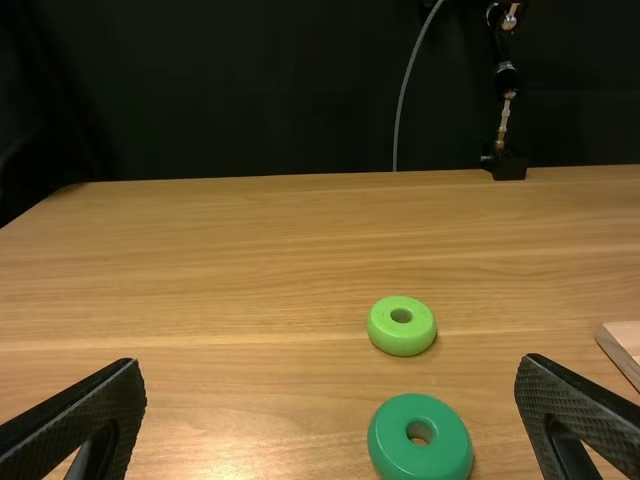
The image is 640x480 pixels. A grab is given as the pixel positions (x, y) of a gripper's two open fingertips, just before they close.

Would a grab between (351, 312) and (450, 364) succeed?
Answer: Yes

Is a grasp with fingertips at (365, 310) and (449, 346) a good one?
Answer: Yes

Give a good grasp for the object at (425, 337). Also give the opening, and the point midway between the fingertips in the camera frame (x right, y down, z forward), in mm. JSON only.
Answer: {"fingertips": [[354, 326], [449, 338]], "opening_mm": 73, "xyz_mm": [60, 73, 305]}

